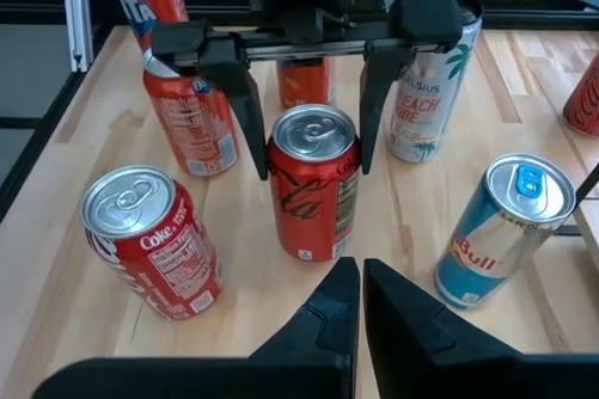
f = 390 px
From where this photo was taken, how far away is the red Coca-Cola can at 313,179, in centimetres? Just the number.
24.2

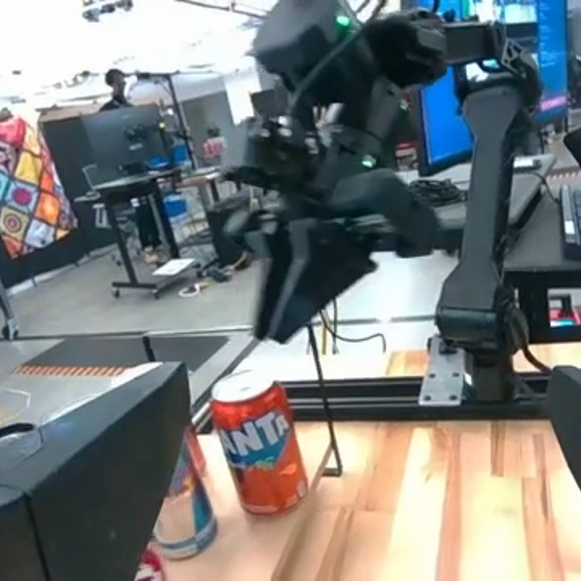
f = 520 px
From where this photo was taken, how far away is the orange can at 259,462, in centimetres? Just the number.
44.5

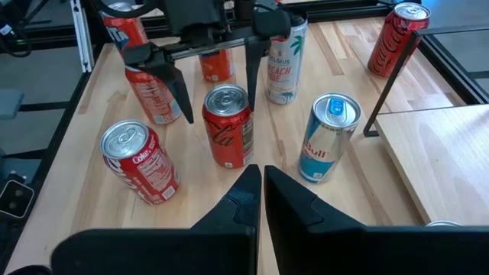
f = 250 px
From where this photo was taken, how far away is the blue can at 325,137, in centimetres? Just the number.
27.4

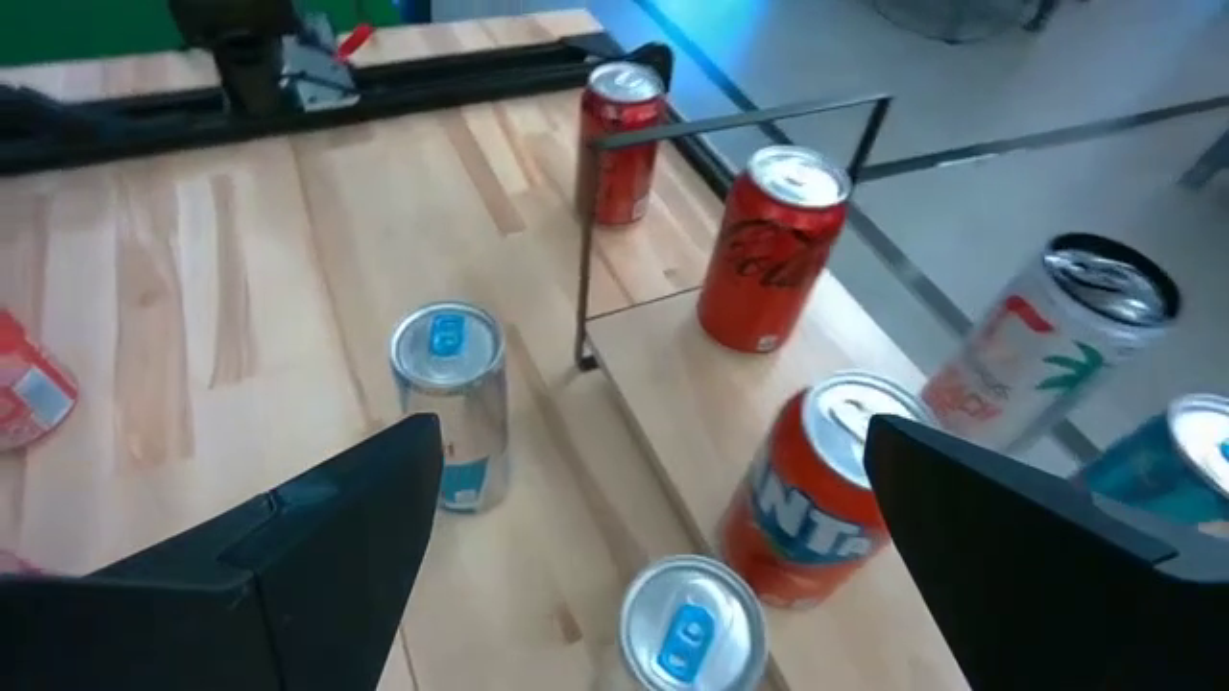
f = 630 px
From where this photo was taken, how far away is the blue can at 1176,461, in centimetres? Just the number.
23.0

